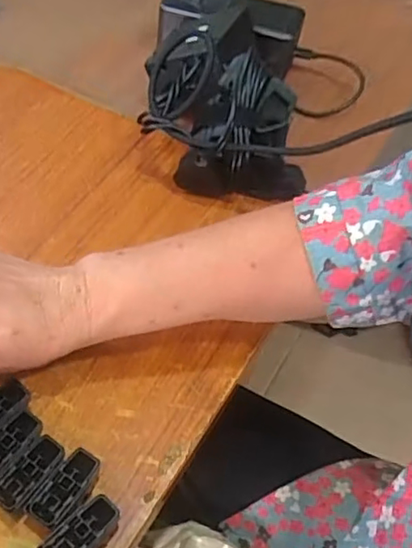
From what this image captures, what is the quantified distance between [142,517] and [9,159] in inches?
13.09

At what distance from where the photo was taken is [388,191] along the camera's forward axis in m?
0.341

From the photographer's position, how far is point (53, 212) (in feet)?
1.548

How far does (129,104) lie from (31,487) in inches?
14.72

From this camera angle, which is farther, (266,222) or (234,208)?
(234,208)

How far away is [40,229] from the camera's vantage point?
46.2cm

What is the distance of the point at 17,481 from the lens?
314 mm

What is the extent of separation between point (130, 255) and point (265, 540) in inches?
9.61

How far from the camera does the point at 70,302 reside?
0.340m

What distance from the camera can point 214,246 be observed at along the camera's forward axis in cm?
35.5

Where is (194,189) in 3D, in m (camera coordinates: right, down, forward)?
(-0.013, -0.066, 0.493)

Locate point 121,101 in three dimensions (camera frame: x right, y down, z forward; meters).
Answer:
(-0.083, -0.157, 0.563)

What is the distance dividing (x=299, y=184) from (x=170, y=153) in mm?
112

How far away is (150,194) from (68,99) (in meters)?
0.148

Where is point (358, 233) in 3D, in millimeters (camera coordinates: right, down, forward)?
(82, -19, 339)

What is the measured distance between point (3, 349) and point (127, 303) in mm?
79

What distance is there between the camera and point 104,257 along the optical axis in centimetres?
35.9

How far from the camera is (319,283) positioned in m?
0.346

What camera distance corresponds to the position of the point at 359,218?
34.1 cm
